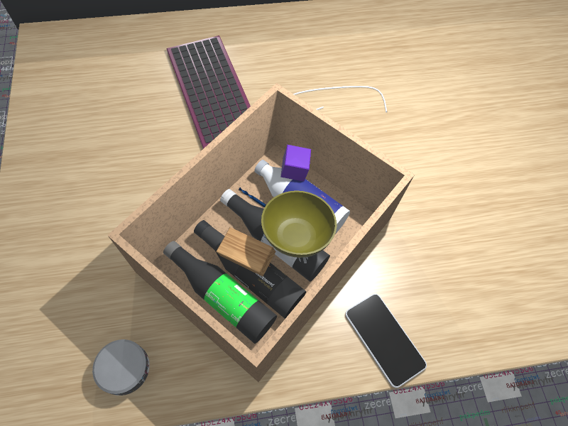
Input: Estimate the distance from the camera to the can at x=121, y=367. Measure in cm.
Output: about 74.8 cm
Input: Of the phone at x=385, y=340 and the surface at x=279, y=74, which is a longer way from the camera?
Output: the surface at x=279, y=74
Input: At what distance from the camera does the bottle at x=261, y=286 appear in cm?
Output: about 79.4 cm
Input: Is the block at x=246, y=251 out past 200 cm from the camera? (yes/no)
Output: no
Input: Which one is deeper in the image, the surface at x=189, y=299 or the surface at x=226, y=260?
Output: the surface at x=226, y=260
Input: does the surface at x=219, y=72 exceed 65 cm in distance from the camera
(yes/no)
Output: yes
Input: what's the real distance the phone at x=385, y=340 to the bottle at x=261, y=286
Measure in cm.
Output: about 23.7 cm
